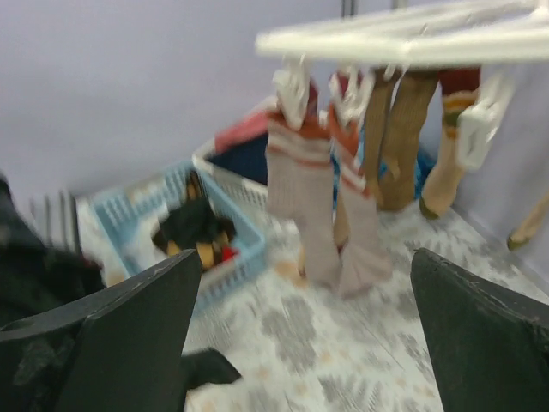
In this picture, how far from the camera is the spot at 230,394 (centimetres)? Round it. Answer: 53 centimetres
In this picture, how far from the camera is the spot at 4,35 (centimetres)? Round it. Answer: 66 centimetres
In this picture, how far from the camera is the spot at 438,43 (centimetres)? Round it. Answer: 19 centimetres
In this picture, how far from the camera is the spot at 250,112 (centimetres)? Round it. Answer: 93 centimetres
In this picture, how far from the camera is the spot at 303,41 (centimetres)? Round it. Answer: 26 centimetres
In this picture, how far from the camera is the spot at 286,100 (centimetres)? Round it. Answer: 33 centimetres
